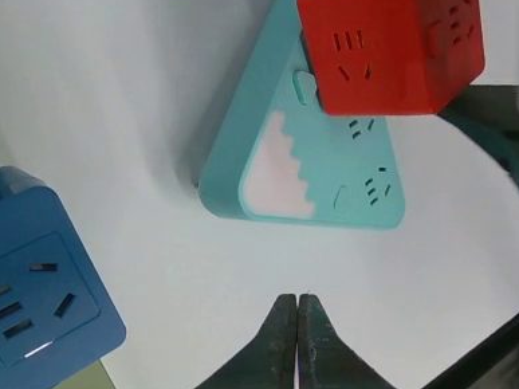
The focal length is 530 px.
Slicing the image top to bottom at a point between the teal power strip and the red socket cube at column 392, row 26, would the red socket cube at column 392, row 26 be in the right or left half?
right
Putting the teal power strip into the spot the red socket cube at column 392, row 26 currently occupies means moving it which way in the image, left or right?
right
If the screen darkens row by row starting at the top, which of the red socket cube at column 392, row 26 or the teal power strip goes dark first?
the red socket cube
